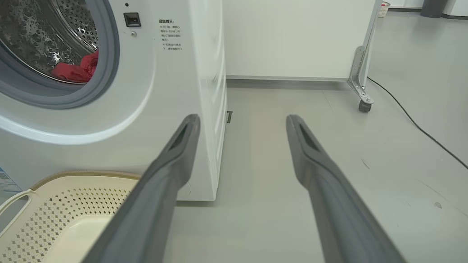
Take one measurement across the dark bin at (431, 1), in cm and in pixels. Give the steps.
Physical span ~ 25.0 cm
Endpoints: (423, 0), (445, 5)
Apparent span = sqrt((445 - 423)**2 + (5 - 0)**2) = 23 px
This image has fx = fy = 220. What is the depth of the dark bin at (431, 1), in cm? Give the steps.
Distance = focal length * physical span / apparent span = 220 * 25.0 / 23 = 239.1 cm
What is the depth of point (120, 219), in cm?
6.1
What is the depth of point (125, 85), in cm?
39.1
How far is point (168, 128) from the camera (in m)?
0.422
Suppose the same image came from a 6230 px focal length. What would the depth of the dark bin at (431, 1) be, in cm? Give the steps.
Distance = focal length * physical span / apparent span = 6230 * 25.0 / 23 = 6771.7 cm
